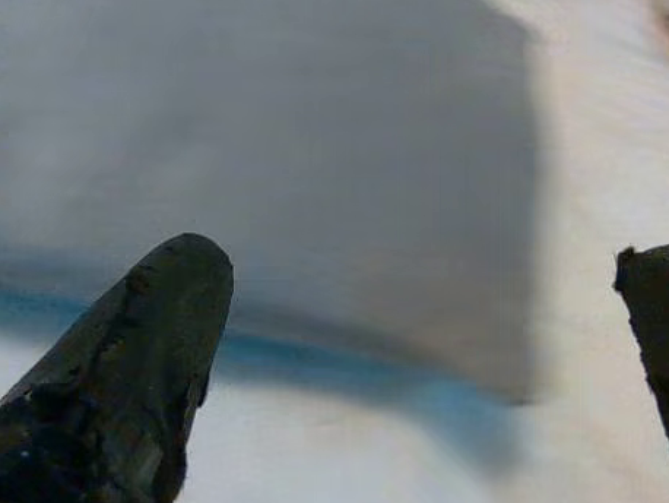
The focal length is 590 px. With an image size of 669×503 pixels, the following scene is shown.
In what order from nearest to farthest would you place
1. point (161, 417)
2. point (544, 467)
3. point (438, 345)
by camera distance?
1. point (161, 417)
2. point (438, 345)
3. point (544, 467)

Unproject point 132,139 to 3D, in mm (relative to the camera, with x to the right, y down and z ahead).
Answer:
(-79, -44, 237)

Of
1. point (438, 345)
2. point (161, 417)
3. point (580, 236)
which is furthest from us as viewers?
point (580, 236)

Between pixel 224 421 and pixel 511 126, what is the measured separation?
188 mm

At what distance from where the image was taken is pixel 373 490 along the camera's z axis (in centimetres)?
26.5

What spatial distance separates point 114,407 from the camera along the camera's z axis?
0.066 m

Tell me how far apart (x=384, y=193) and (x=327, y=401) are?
0.112 meters

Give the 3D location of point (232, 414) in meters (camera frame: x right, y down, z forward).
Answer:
(-0.047, 0.076, 0.287)

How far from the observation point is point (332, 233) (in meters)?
0.222

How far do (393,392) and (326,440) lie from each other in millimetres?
38

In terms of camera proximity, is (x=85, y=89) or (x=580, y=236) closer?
(x=85, y=89)

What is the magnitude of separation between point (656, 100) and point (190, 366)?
43.5 centimetres

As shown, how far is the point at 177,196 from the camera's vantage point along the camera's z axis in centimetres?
23.0

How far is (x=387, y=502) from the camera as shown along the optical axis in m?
0.263

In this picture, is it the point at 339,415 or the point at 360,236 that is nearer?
the point at 360,236

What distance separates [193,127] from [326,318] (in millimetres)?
92

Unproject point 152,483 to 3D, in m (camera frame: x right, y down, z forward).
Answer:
(-0.020, 0.026, 0.070)

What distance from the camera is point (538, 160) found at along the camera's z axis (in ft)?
0.829

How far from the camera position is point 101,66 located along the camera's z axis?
0.822ft

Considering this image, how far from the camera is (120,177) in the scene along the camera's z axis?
0.233 metres

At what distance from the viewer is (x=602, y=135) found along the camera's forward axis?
39.1 cm

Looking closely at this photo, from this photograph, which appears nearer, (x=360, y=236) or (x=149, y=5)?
(x=360, y=236)

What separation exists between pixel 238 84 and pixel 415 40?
0.084 m
